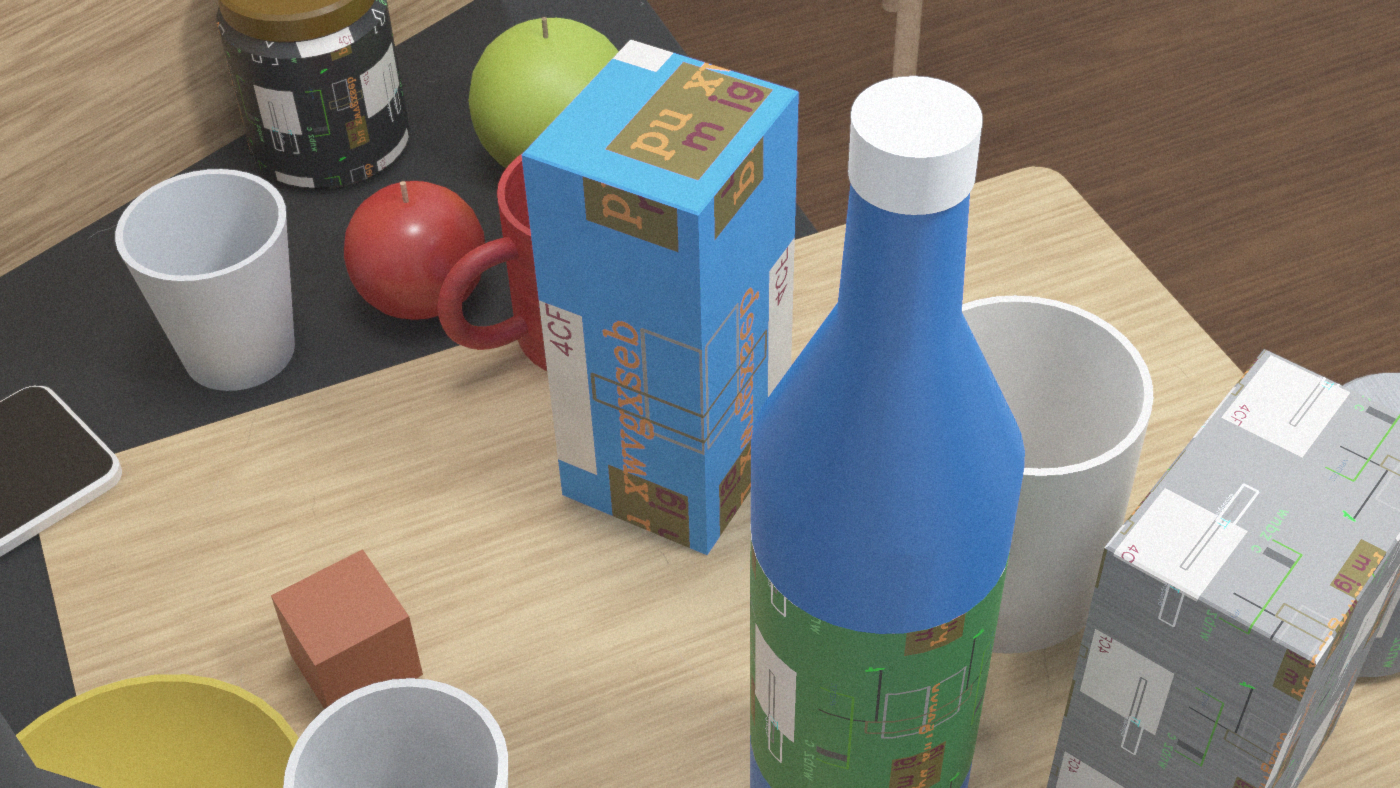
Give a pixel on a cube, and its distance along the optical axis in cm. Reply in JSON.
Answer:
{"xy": [346, 629], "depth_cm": 63.0}

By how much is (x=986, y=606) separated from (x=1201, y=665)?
6.3 centimetres

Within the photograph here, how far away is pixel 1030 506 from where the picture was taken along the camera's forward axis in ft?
1.963

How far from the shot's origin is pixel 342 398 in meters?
0.759

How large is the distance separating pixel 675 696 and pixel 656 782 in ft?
0.121

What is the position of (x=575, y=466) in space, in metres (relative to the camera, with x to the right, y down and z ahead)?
(-0.050, 0.029, 0.699)

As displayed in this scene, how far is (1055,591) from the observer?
0.637 metres

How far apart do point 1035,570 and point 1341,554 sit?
147 mm

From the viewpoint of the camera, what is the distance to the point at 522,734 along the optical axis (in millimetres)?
642

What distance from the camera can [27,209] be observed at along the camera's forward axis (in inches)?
31.94

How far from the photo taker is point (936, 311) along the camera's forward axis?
43.0 centimetres

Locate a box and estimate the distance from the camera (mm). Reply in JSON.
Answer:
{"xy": [664, 284], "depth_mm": 597}

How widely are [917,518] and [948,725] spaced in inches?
4.13

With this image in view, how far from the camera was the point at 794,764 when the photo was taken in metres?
0.555

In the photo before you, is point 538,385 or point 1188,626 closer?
point 1188,626

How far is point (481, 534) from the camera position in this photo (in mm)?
706

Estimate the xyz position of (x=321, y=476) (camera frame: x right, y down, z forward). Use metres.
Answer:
(-0.158, 0.034, 0.729)

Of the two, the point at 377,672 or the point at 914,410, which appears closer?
the point at 914,410

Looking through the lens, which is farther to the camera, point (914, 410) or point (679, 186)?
point (679, 186)
